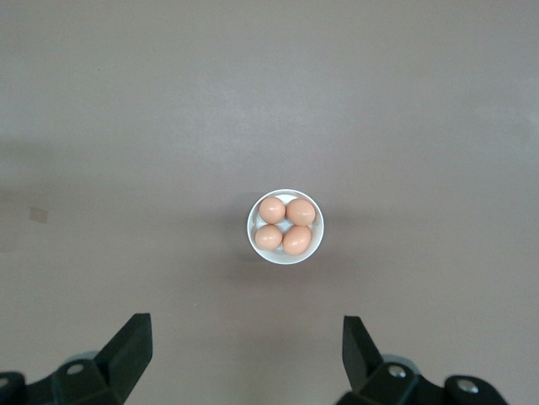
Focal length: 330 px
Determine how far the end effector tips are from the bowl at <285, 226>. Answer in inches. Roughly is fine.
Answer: about 15 in
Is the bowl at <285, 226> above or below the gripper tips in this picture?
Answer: above
